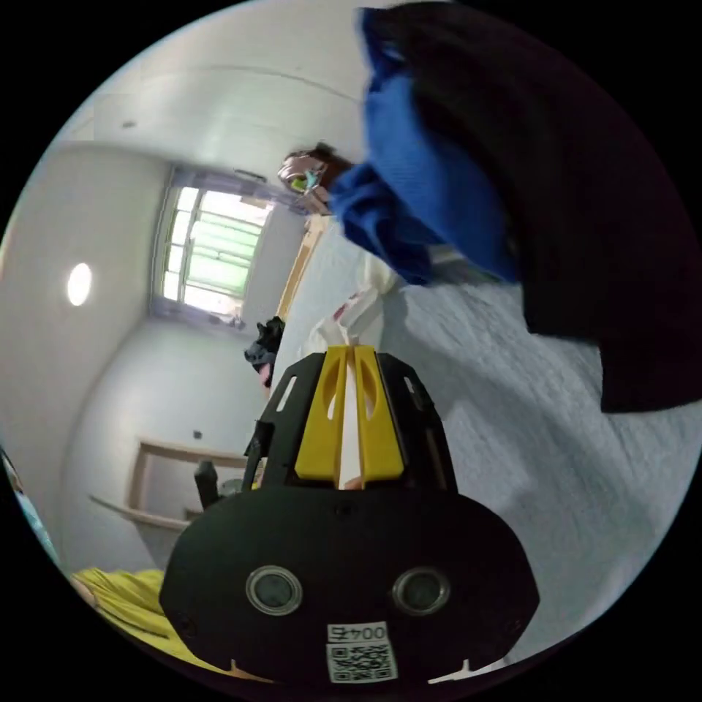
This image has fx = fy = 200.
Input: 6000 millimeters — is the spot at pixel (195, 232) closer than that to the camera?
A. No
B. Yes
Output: B
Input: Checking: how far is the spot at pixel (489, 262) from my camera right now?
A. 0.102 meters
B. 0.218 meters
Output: A
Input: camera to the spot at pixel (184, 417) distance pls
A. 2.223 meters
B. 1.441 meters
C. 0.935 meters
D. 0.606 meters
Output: A
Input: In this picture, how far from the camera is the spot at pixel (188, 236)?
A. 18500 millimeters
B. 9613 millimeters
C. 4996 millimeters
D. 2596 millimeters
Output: D
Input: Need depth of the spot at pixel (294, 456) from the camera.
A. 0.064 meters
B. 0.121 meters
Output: A
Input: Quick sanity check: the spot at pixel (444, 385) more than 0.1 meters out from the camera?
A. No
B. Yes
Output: B
